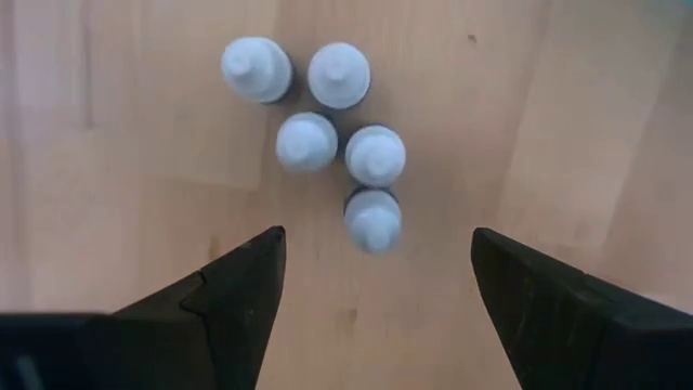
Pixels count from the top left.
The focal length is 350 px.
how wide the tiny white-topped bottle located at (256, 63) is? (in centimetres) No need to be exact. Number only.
2
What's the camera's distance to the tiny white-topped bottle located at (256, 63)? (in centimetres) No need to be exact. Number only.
9
